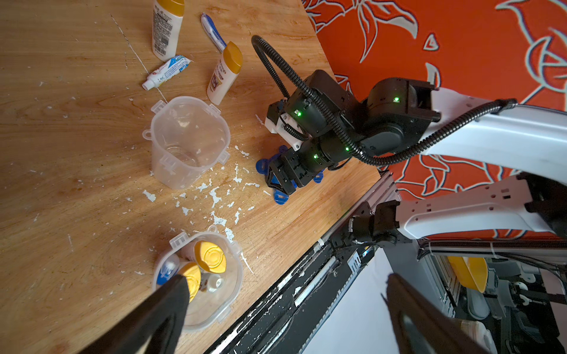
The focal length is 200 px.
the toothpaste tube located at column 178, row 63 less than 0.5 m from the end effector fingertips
Yep.
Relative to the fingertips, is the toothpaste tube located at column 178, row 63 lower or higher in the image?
Higher.
